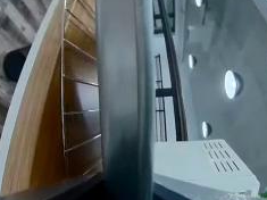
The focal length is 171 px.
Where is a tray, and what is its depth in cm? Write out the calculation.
Pixel: (123, 19)
Edge pixels: (99, 85), (153, 84)
Size in the image = sqrt((153 - 99)^2 + (85 - 84)^2) = 54 px
Real size: about 2.2 cm
Distance = focal length * real size / size in the image = 171 * 2.2 / 54 = 7.0 cm
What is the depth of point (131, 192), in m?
0.073
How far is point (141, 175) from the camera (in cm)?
7.1
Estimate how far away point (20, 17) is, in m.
1.088
